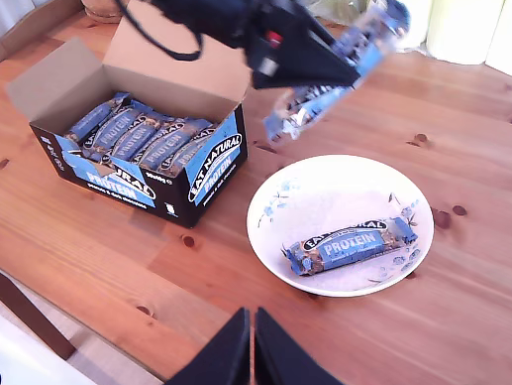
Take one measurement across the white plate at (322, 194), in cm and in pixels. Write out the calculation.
Actual size ≈ 19.2 cm
Edge pixels: (247, 225), (433, 225)
Apparent size = 433 - 247 = 186 px
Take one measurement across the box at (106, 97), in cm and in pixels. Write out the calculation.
Actual size ≈ 29.6 cm
Edge pixels: (30, 69), (247, 150)
Apparent size = √((247 - 30)² + (150 - 69)²) = 232 px
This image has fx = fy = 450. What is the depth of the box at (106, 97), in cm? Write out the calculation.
Depth = focal length × actual size / apparent size = 450 × 29.6 / 232 = 57.4 cm
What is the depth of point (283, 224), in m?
0.52
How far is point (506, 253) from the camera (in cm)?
47.1
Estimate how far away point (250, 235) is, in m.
0.47
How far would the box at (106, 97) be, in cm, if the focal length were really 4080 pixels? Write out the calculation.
Depth = focal length × actual size / apparent size = 4080 × 29.6 / 232 = 520.6 cm
